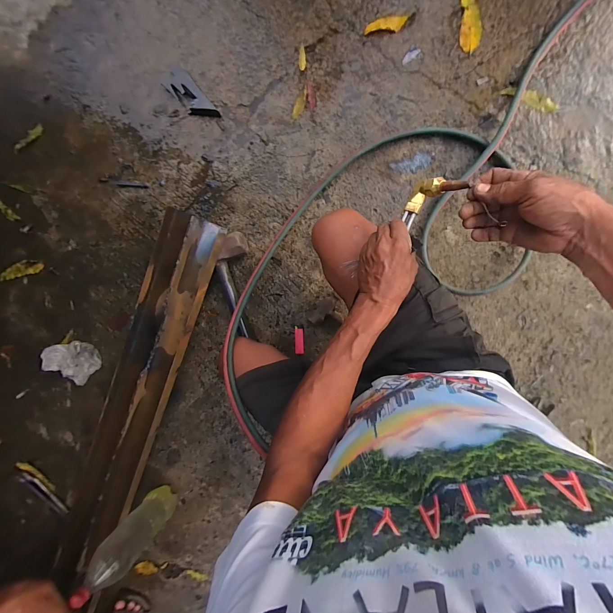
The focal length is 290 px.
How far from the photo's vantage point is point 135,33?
29.66 inches

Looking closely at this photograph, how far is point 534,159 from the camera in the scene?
0.653m

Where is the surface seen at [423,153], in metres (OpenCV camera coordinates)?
(0.279, -0.364, 0.686)

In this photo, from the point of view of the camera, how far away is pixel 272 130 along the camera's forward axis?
734 millimetres

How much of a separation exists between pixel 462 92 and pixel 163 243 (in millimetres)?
788

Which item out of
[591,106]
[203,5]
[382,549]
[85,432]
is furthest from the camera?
[85,432]

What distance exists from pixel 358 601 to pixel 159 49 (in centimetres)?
110.1

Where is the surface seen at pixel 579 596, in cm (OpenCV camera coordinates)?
(12.9, 13.7, 13.6)

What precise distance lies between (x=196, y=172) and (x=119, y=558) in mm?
906

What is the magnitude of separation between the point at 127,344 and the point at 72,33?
84.7cm

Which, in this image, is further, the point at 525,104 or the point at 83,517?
the point at 83,517

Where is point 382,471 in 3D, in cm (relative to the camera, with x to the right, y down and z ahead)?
(7.2, 15.5, 27.1)

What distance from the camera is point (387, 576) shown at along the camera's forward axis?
177 mm

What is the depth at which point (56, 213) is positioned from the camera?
0.799 m

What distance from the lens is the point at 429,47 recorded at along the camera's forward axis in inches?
26.18

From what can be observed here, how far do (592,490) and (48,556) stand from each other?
1.197 meters

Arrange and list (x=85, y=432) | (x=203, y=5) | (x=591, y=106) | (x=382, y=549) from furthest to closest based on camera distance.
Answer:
(x=85, y=432)
(x=203, y=5)
(x=591, y=106)
(x=382, y=549)

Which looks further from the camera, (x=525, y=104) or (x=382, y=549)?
(x=525, y=104)

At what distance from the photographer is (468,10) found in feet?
2.112

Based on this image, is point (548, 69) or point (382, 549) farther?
point (548, 69)

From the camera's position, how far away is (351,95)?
701 millimetres

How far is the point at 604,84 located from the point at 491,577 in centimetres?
94.9

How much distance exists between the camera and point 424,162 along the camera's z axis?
0.688 metres
